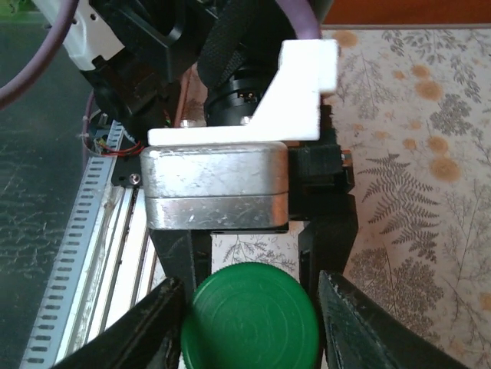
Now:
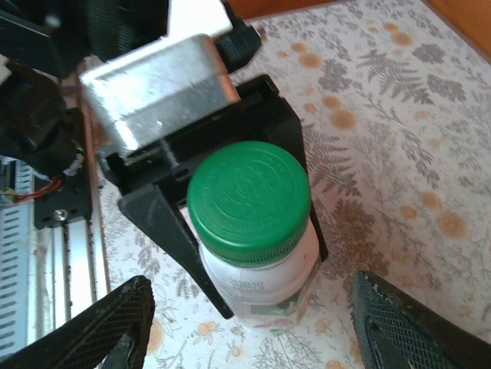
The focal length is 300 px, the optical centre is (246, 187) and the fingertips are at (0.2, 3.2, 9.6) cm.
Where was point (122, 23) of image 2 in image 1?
[236, 50]
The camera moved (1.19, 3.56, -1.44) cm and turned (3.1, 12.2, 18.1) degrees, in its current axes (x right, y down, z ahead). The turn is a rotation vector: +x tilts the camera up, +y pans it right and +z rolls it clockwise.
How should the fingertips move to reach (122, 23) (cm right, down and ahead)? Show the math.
Match in image 1: (236, 50)
Lens distortion: small
Without the rotation = (236, 50) rotated by (-3.1, -12.2, -18.1) degrees = (131, 83)
Shift in y = 83 − 23 = 60 px
Pixels from centre = 83 − 187 = -104 px
Depth = (focal length × move down − pixels from centre × move ahead) ÷ shift = (300 × 3.56 − (-104) × (-1.44)) ÷ 60 = (1068 − 149.76) ÷ 60 = 918.24 ÷ 60 = 15.3 cm
Right of the camera ≈ -6.4 cm
Down from the camera ≈ -8.5 cm
From the fingertips = (right, down, depth) − fingertips = (-6.4, -8.5, 15.3) − (0.2, 3.2, 9.6) = (-6.6, -11.7, 5.7) cm
Between the fingers? no
